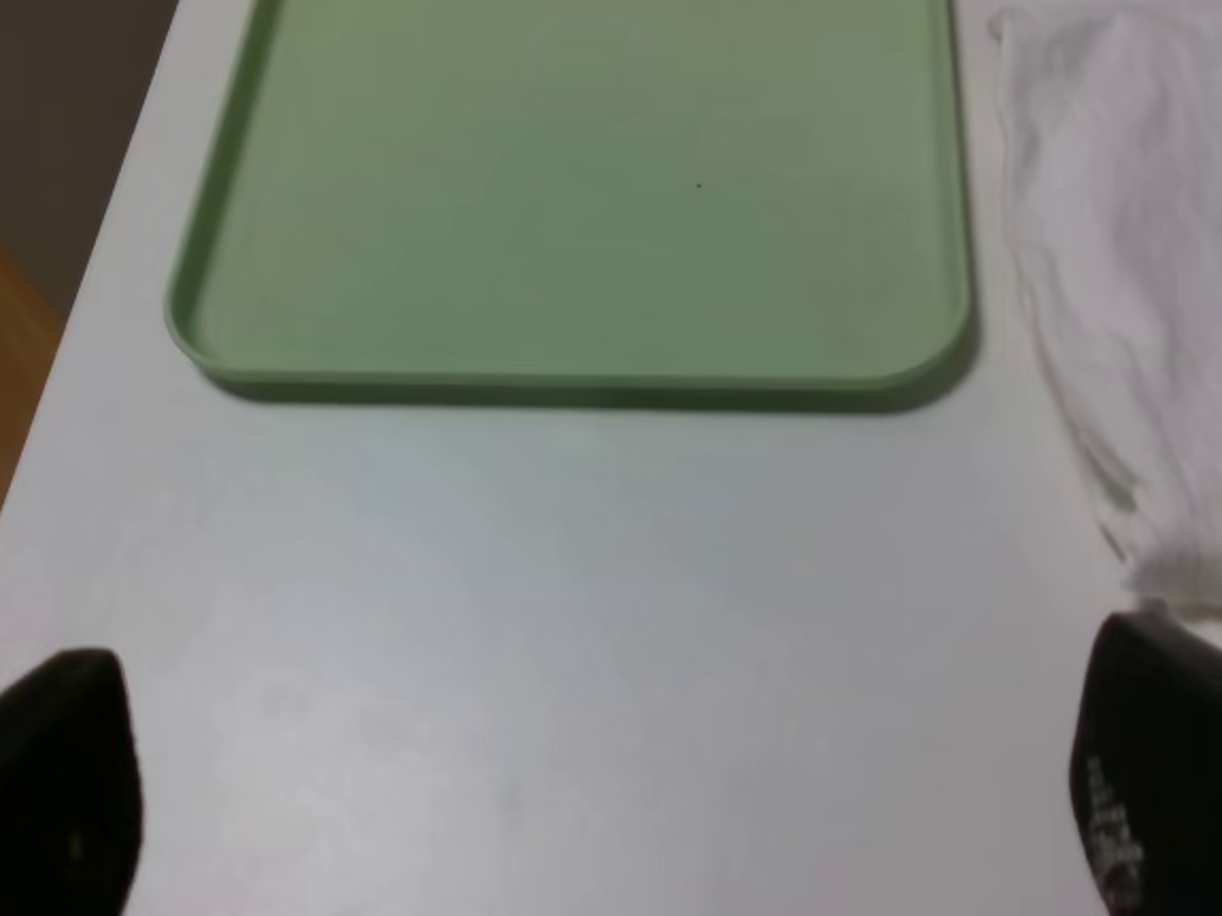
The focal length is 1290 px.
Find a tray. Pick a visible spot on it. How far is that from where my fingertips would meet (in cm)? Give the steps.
Where the fingertips would meet: at (593, 730), depth ≈ 12.4 cm
Tray: at (585, 151), depth ≈ 44.3 cm
Forward = object depth - fingertip depth = 44.3 - 12.4 = 31.9 cm
Right of the fingertips ≈ 0.6 cm
Down from the fingertips ≈ -12.1 cm
Total distance = √(forward² + right² + down²) = √(31.9² + 0.6² + (-12.1)²) = 34.1 cm
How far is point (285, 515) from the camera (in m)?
0.388
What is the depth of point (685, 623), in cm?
35.4
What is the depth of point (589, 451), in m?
0.386
